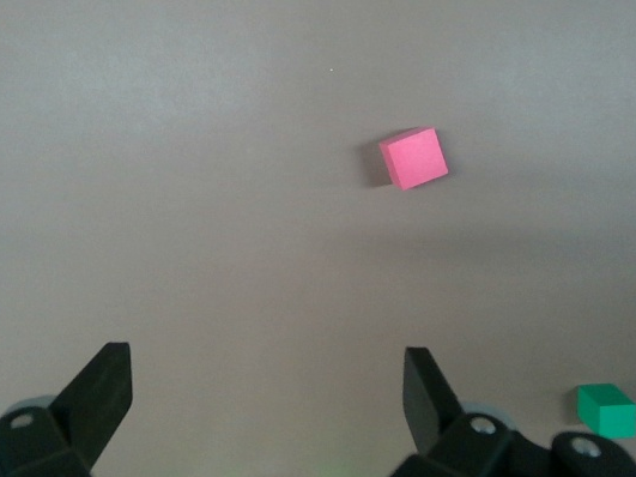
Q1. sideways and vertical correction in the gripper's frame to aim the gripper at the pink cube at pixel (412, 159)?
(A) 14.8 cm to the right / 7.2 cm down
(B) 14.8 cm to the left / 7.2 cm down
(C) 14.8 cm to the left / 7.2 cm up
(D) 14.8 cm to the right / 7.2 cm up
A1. (D)

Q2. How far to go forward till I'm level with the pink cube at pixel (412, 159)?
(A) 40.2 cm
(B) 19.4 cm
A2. (A)

